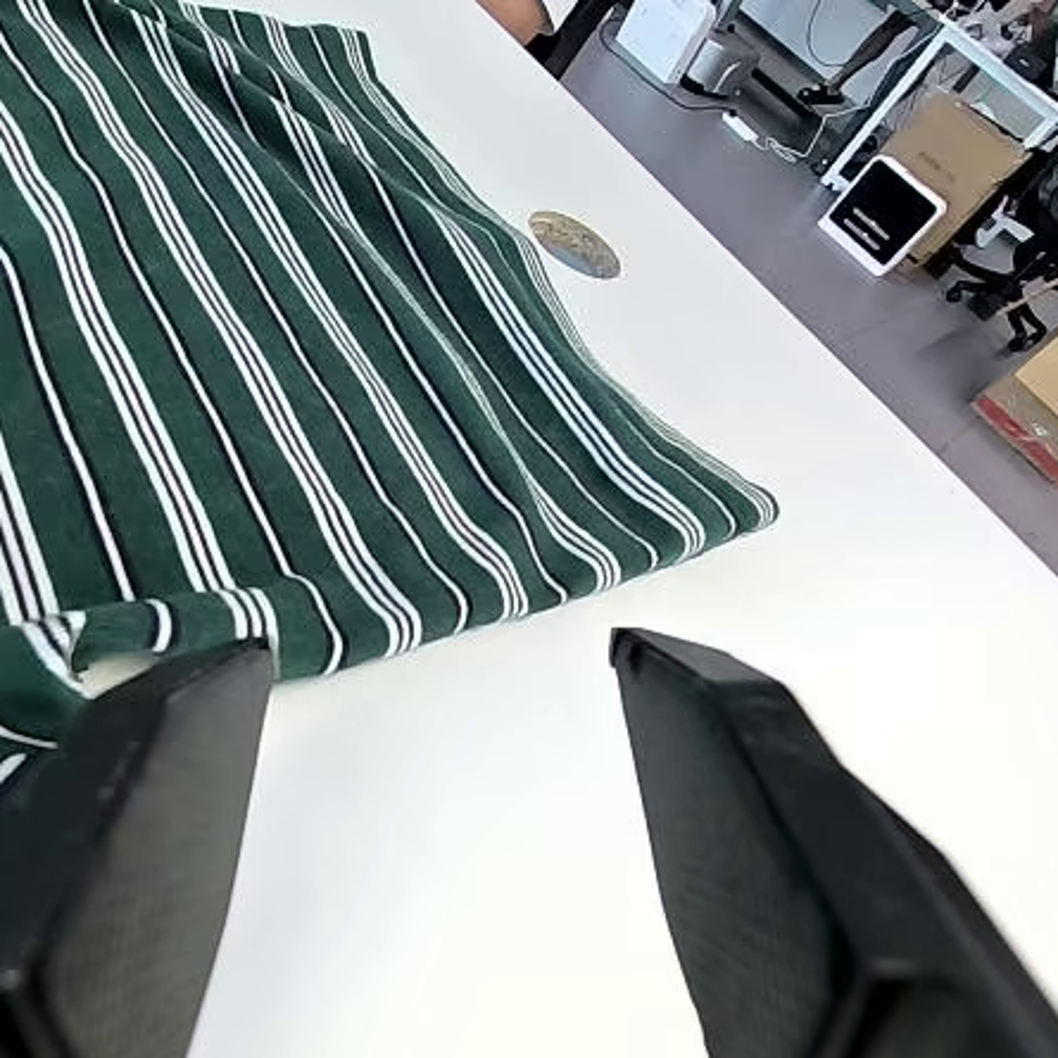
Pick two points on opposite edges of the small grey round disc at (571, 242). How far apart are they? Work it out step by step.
True size ≈ 5.5 cm
Endpoints: (530, 215), (619, 274)
Size in pixels = sqrt((619 - 530)^2 + (274 - 215)^2) = 107 px
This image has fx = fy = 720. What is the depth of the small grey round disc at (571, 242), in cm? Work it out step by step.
Depth = focal length * true size / size in pixels = 720 * 5.5 / 107 = 37.0 cm
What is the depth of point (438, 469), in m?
0.23
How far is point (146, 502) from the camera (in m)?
0.17
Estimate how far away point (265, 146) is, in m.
0.31
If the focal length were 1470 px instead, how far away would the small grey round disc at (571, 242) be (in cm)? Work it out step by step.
Depth = focal length * true size / size in pixels = 1470 * 5.5 / 107 = 75.6 cm
